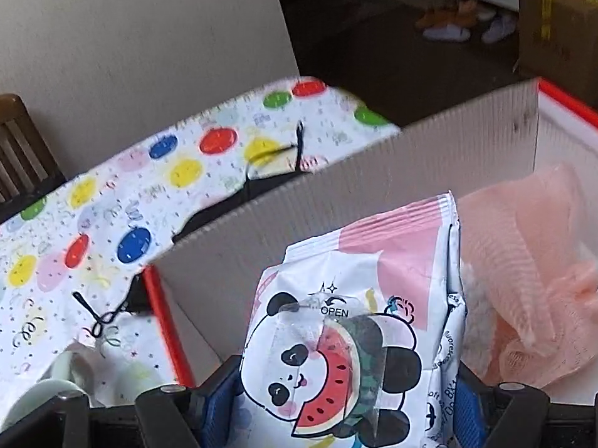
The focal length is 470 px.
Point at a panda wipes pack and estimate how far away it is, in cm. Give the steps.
Position in the image: (351, 354)
Endpoints: (244, 353), (460, 346)
Apparent size = √((460 - 244)² + (353 - 346)²) = 216 px
Real size ≈ 5.9 cm
Depth = focal length × real size / apparent size = 470 × 5.9 / 216 = 12.8 cm
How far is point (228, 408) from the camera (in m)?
0.11
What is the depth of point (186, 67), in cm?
111.3
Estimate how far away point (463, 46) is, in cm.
197.4
